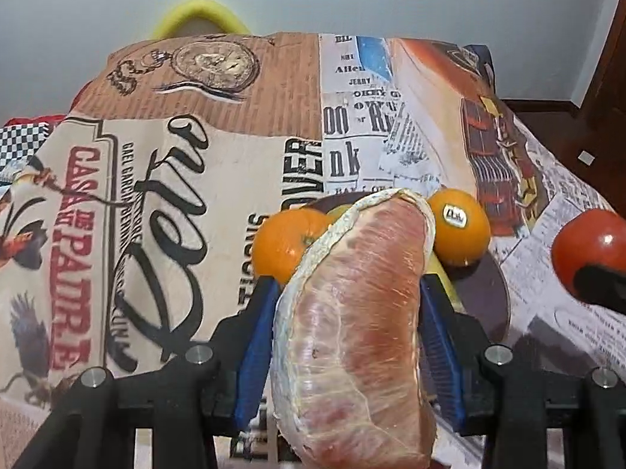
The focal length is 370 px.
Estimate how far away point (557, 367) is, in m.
0.237
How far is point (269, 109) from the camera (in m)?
0.451
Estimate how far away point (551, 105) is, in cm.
199.0
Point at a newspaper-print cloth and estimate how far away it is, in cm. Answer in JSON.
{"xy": [111, 254], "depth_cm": 26.0}
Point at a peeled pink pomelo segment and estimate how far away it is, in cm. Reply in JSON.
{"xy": [351, 408], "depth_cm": 8.6}
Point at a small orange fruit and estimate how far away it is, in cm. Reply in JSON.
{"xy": [461, 240], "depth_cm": 26.4}
